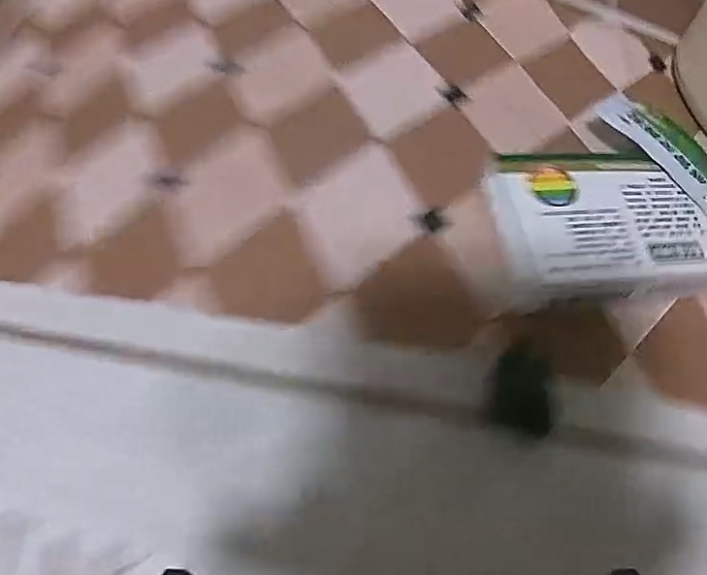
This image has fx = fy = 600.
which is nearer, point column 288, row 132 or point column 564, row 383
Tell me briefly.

Point column 564, row 383 is nearer.

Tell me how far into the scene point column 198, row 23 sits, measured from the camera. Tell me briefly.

32.8 centimetres.

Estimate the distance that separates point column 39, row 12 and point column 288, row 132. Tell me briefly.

Approximately 24.1 centimetres.

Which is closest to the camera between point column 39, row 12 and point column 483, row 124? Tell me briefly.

Point column 483, row 124 is closer.

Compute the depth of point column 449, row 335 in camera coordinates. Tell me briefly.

It's roughly 22.7 centimetres from the lens.

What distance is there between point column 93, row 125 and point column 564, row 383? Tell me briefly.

It's about 26.1 centimetres.

